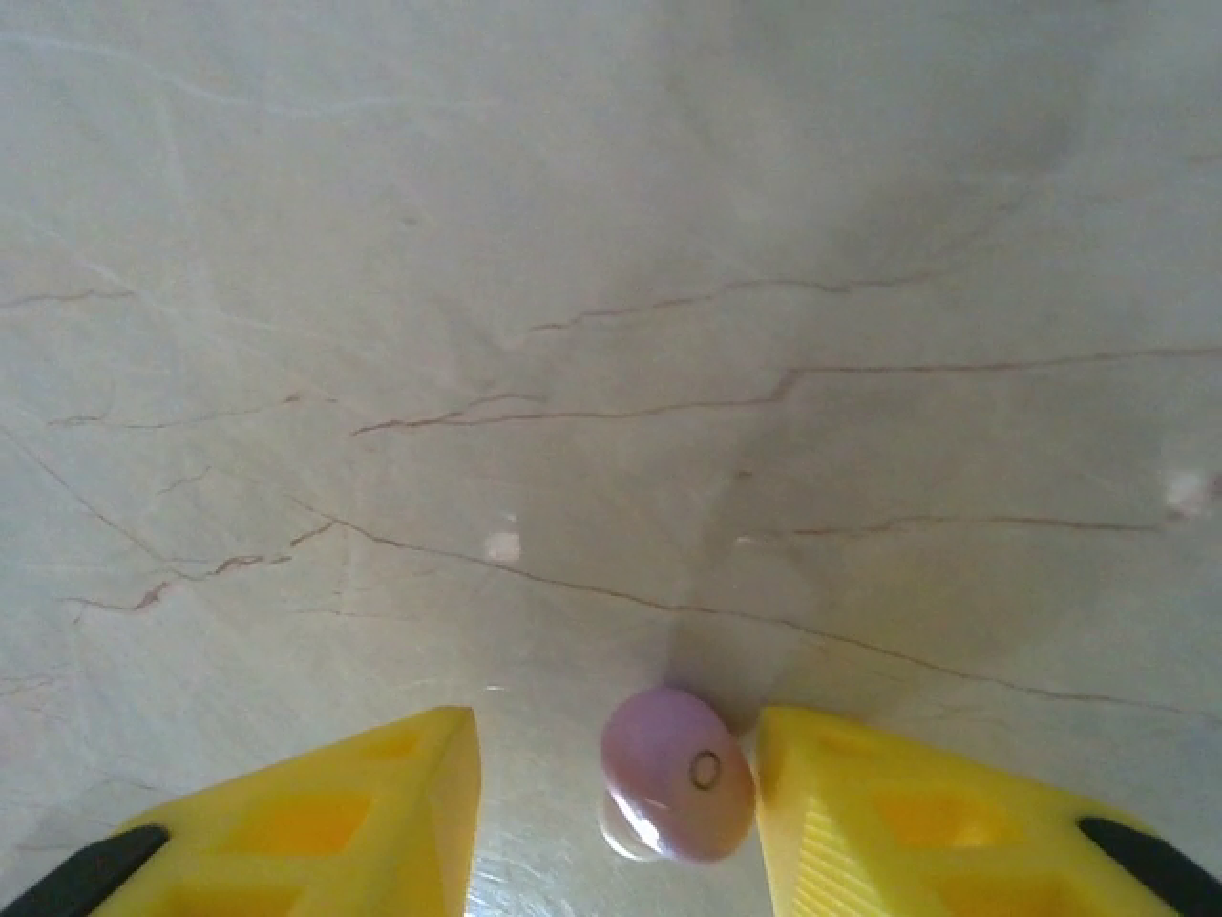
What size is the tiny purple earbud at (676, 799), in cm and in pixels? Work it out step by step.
True span: about 2.0 cm
Edges: (675, 858), (679, 692)
Span in the image = sqrt((679 - 675)^2 + (858 - 692)^2) = 166 px
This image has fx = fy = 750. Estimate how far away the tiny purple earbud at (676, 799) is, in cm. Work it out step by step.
Distance from the camera = focal length * true span / span in the image = 750 * 2.0 / 166 = 9.0 cm
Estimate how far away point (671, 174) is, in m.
0.064
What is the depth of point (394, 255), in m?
0.076
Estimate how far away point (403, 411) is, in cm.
8.5
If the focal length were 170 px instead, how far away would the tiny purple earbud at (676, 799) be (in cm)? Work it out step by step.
Distance from the camera = focal length * true span / span in the image = 170 * 2.0 / 166 = 2.0 cm
